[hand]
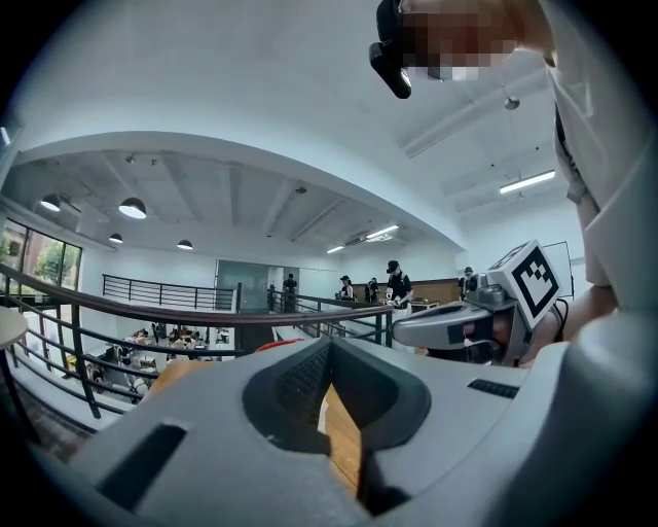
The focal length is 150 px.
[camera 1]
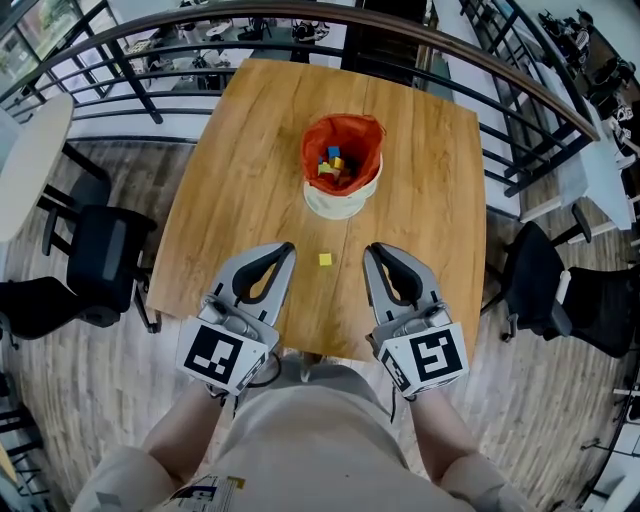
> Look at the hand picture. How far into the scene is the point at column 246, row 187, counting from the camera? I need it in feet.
11.8 feet
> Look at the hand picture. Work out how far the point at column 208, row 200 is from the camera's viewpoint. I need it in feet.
12.6 feet
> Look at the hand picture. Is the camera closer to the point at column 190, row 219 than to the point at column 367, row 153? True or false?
false
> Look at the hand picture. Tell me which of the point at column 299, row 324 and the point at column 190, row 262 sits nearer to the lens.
the point at column 299, row 324
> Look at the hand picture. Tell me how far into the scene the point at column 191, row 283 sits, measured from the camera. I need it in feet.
16.3 feet
